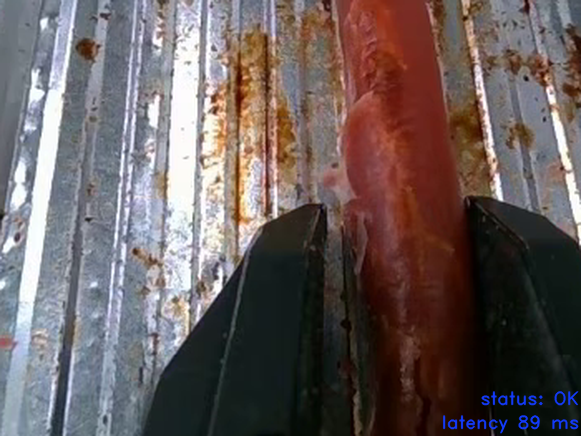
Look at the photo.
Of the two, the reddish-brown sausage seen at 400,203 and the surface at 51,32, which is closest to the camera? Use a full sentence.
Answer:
Between the reddish-brown sausage seen at 400,203 and the surface at 51,32, the one that comes first in depth is the reddish-brown sausage seen at 400,203.
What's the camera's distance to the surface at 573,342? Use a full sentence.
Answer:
The range from the camera to the surface at 573,342 is 0.061 m.
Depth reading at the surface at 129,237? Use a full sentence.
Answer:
The camera depth at the surface at 129,237 is 0.115 m.
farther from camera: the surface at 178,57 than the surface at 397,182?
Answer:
yes
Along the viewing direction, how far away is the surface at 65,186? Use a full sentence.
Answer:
Relative to the camera, the surface at 65,186 sits at a depth of 0.118 m.
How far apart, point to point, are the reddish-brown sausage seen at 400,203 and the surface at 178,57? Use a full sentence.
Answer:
The Euclidean distance from the reddish-brown sausage seen at 400,203 to the surface at 178,57 measures 0.061 m.
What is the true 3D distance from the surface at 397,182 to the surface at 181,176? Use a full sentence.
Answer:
The distance from the surface at 397,182 to the surface at 181,176 is 0.046 m.
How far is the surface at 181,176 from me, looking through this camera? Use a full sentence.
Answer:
The distance between the lens and the surface at 181,176 is 0.119 m.
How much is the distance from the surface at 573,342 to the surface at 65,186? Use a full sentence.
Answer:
The distance of the surface at 573,342 from the surface at 65,186 is about 0.089 m.
